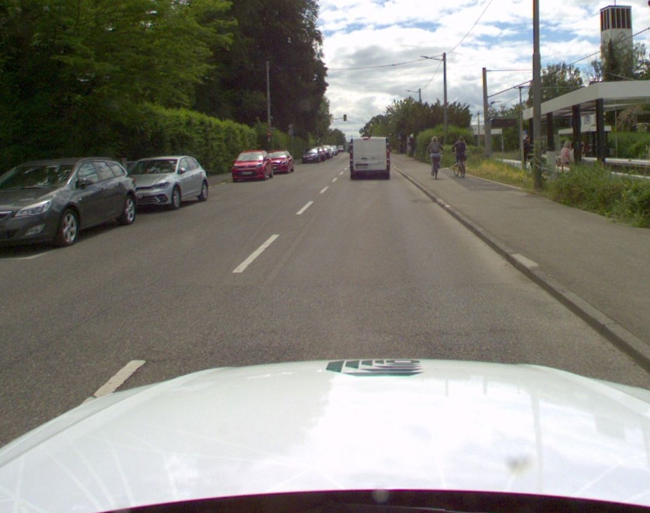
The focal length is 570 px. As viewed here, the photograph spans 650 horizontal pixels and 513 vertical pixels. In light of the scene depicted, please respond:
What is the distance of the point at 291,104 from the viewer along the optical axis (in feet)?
248

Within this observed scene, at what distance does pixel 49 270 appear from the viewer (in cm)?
828

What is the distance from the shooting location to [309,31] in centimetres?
6344

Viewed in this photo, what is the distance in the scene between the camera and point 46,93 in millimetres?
16964

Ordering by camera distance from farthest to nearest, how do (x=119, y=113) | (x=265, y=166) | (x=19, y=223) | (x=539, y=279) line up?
(x=265, y=166)
(x=119, y=113)
(x=19, y=223)
(x=539, y=279)

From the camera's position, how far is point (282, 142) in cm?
5469

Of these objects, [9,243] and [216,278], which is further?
[9,243]

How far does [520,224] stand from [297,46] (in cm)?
6050

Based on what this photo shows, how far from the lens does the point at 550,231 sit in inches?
369

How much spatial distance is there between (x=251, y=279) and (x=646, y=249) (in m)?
5.34

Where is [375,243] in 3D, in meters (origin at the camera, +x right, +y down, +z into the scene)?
(0.84, -0.23, 9.30)

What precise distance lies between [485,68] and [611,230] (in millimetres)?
28599

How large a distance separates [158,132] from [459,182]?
12.6 m

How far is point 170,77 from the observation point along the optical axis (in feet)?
59.6

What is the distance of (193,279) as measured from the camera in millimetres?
7196

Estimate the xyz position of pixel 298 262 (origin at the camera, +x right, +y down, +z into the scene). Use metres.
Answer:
(-0.33, 0.05, 8.03)

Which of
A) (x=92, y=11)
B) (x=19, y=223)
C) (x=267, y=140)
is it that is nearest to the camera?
(x=19, y=223)

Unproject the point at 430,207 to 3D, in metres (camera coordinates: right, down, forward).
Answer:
(2.69, -1.22, 14.34)

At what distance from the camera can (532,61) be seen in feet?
52.9

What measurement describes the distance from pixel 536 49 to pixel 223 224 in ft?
35.3

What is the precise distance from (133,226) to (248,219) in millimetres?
2394

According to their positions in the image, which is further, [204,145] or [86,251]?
[204,145]

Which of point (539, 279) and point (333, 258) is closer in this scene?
point (539, 279)
